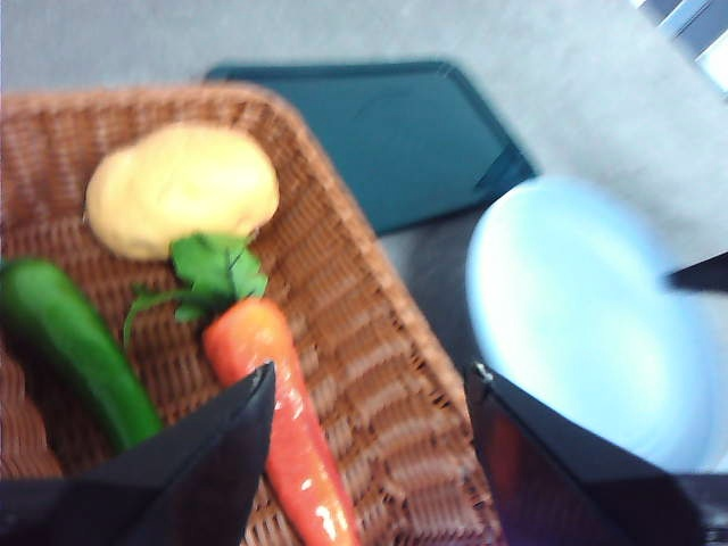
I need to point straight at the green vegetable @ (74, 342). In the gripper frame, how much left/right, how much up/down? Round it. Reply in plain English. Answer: To line the gripper up with the green vegetable @ (74, 342) in its own frame, it should move 12 centimetres to the left and 3 centimetres down.
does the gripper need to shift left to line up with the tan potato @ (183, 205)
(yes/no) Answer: yes
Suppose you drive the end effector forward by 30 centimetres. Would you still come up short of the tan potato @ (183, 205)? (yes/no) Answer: no
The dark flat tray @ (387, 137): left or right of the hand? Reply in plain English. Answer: To reach the dark flat tray @ (387, 137), the hand has to go right.
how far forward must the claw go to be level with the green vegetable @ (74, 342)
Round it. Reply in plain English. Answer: The approach-axis offset between the TCP and the green vegetable @ (74, 342) is 8 centimetres.
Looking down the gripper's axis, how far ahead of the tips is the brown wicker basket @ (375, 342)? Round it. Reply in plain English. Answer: Measured along the approach axis, the fingertips are short of the brown wicker basket @ (375, 342) by 12 centimetres.
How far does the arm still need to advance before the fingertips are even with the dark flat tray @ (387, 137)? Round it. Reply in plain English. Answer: The approach-axis offset between the TCP and the dark flat tray @ (387, 137) is 33 centimetres.
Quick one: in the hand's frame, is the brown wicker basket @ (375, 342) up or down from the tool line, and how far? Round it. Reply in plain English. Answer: The up/down offset of the brown wicker basket @ (375, 342) from the tool axis, in the end effector's frame, is 6 centimetres down.
